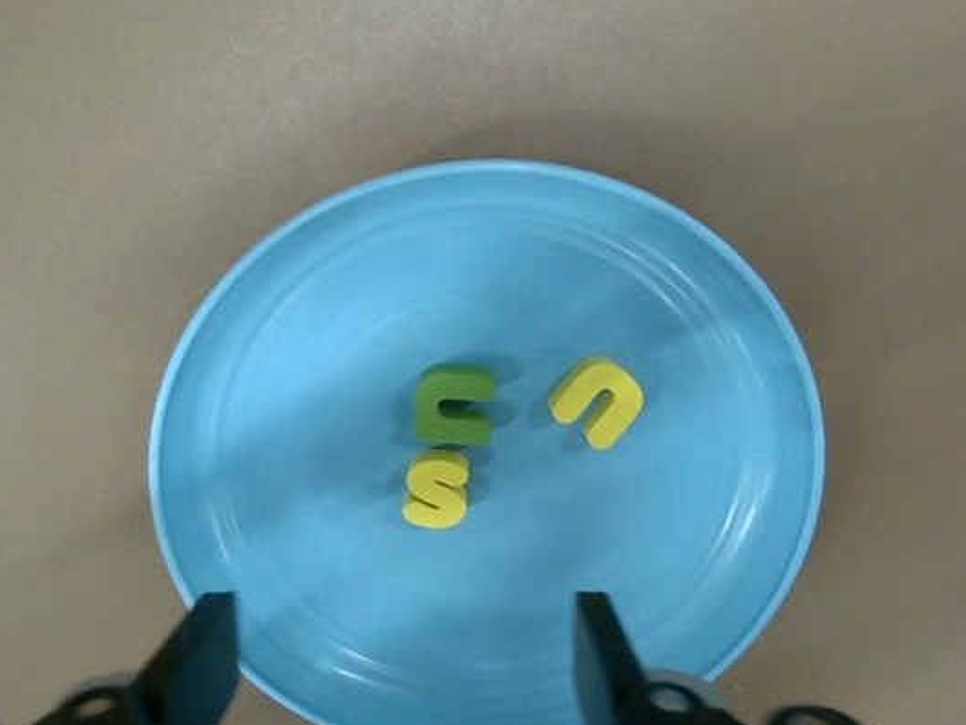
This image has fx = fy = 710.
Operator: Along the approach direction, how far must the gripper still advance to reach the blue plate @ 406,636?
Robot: about 2.8 inches
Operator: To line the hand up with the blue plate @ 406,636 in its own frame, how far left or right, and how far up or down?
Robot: left: 0.2 inches, then down: 1.6 inches
